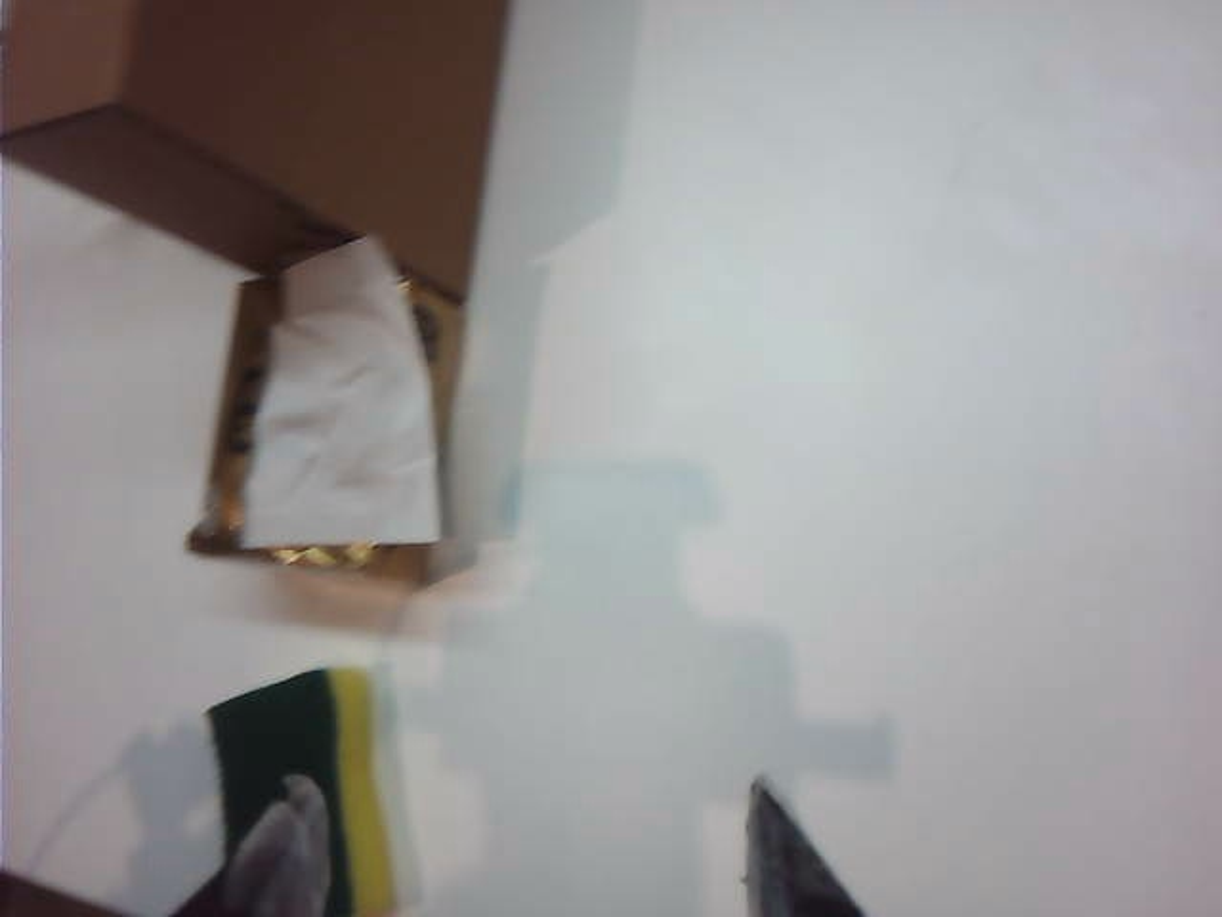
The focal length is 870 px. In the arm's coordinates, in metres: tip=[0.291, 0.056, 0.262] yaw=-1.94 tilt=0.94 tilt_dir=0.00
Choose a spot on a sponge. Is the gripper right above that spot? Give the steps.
Sponge: pixel (308, 725)
Going straight down, the gripper lands at: (907, 755)
Error right in the image ≈ -0.247 m
Error up in the image ≈ 0.006 m
Image right, in the arm's axes = (cos(yaw), sin(yaw)) = (cos(-1.94), sin(-1.94)) = (-0.361, -0.933)
Image up, in the arm's axes = (-sin(yaw), cos(yaw)) = (0.933, -0.361)
Move = error right * image right + error up * image up = -0.247 * (-0.361, -0.933) + 0.006 * (0.933, -0.361) = (0.095, 0.228) m
Target = tip + move = (0.291, 0.056) + (0.095, 0.228) = (0.386, 0.284) m
Distance to move = sqrt(0.095^2 + 0.228^2) = 0.247 m
Lined up (within 0.02 m)? 0.247 >= 0.02, so no
